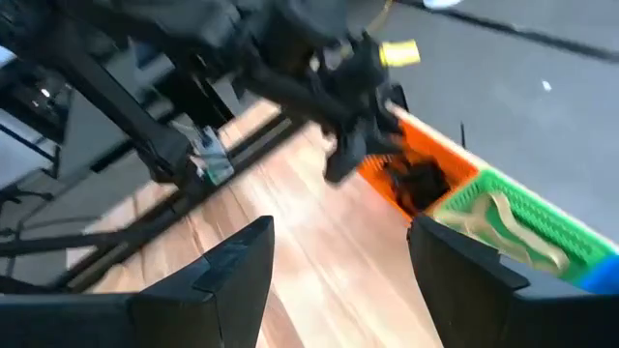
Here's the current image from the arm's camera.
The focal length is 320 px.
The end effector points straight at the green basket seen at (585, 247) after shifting 270 millimeters right and 129 millimeters down.
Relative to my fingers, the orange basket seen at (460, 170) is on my right.
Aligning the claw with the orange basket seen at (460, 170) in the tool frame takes 186 millimeters right and 88 millimeters down.
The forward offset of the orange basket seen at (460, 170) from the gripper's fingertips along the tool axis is 307 millimeters.
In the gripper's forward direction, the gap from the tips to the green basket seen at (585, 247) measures 183 millimeters.
